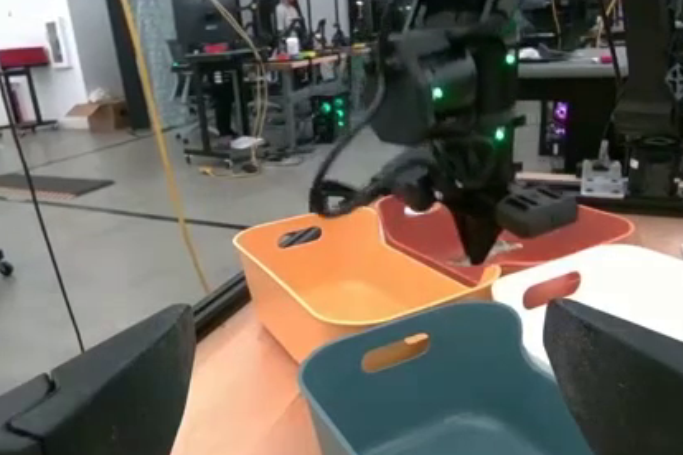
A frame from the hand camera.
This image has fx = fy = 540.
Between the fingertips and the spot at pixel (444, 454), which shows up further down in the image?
the spot at pixel (444, 454)

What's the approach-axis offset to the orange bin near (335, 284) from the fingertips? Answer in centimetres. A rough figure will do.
approximately 39 cm

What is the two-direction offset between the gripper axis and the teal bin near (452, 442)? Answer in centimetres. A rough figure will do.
right 7 cm, down 19 cm

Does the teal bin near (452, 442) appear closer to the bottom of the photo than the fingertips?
yes

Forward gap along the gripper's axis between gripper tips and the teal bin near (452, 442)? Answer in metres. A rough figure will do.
approximately 0.17 m

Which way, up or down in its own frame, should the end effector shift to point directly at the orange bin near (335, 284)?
down

